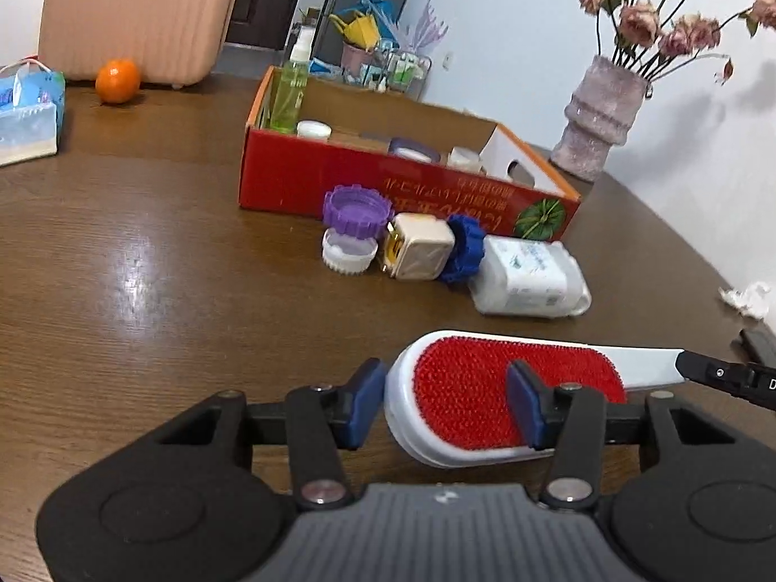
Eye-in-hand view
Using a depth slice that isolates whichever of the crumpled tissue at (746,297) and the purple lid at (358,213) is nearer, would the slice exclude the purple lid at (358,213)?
no

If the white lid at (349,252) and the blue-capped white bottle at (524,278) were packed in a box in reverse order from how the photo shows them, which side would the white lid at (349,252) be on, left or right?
right

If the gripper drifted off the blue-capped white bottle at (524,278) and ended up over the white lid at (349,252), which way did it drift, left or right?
left

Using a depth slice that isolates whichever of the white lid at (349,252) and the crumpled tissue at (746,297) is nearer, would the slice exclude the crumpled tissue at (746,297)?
yes

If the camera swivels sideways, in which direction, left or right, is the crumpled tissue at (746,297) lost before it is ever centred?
left

